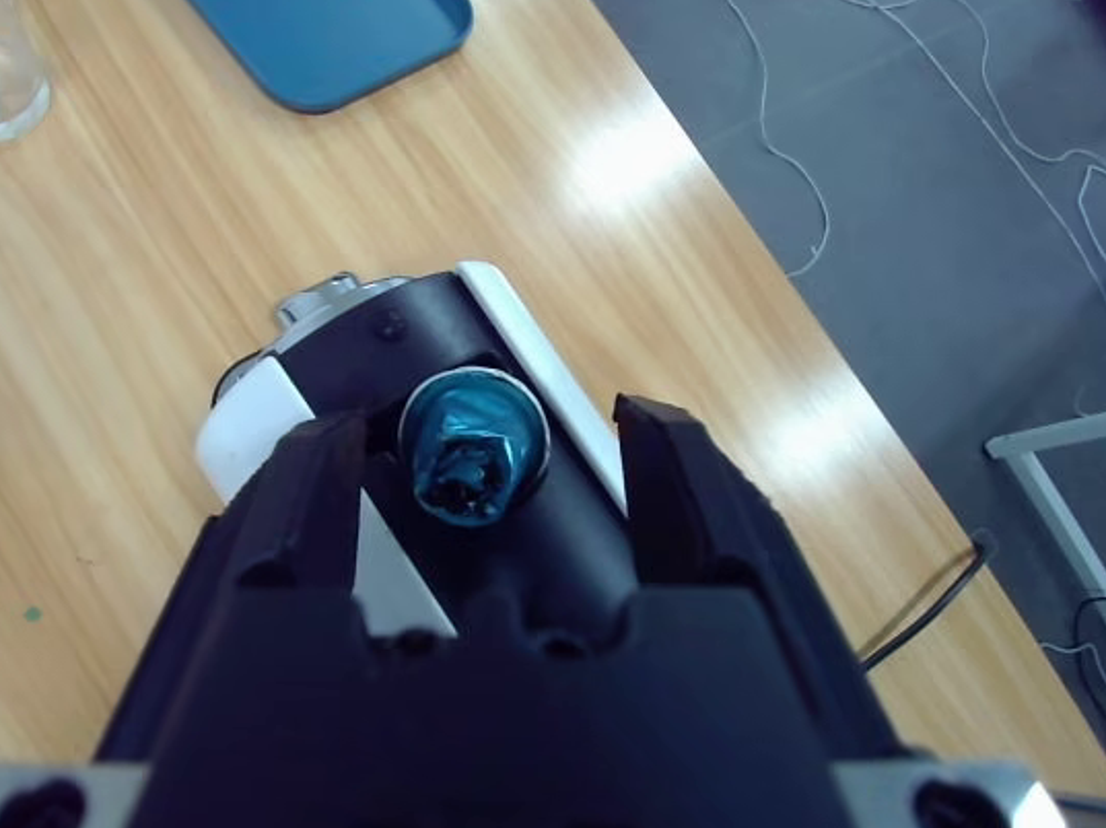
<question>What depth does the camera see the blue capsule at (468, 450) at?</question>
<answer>0.128 metres</answer>
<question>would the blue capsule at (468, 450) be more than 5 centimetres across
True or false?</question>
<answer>false</answer>
